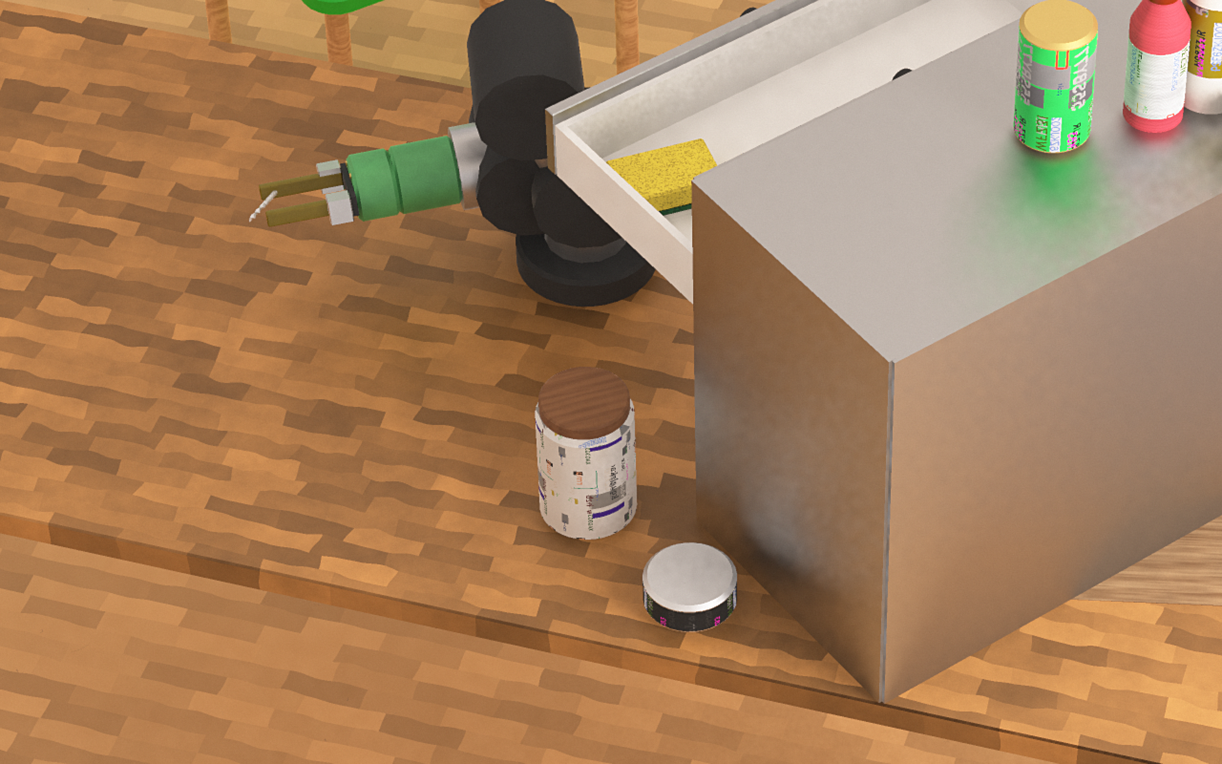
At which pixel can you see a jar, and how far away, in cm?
(586,453), 383.9 cm

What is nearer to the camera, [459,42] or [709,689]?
[709,689]

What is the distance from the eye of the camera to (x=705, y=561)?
3.855 metres

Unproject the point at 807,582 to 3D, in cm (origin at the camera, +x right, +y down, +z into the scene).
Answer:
(17.4, 17.7, 379.3)

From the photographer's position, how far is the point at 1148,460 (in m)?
3.799

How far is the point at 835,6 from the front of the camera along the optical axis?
13.073 ft

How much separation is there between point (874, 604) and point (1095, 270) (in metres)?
0.357

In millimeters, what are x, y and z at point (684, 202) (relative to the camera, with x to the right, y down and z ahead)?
(67, -161, 3852)

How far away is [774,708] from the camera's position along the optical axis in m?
4.742

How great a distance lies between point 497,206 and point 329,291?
0.198m

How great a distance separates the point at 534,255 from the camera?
4150 millimetres

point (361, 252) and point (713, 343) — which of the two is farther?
point (361, 252)

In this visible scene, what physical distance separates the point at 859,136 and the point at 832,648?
46.6cm

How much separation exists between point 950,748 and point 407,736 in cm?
59.8

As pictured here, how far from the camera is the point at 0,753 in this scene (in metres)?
4.722

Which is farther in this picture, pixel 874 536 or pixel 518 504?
pixel 518 504

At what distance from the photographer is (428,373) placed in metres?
4.087

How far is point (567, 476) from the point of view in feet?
12.678
